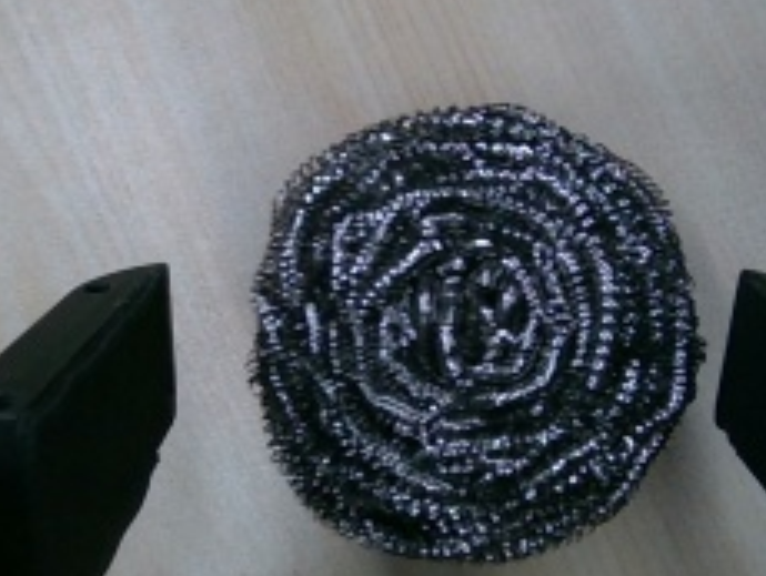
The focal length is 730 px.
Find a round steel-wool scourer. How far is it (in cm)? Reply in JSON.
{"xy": [477, 354], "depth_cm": 8.7}
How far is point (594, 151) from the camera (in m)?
0.09
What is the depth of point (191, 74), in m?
0.13
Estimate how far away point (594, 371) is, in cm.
8.6
